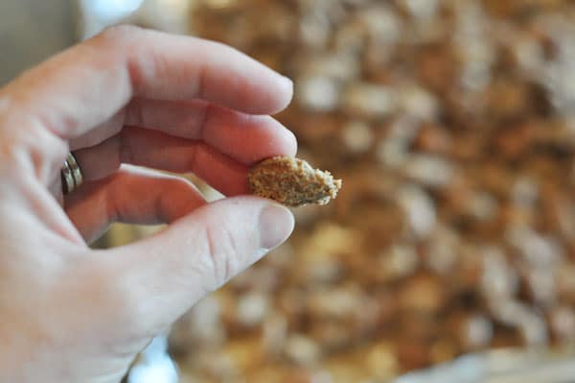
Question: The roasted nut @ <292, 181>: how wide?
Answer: Approx. 1.6 centimetres.

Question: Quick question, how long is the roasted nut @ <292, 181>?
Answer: Approx. 3.2 centimetres.

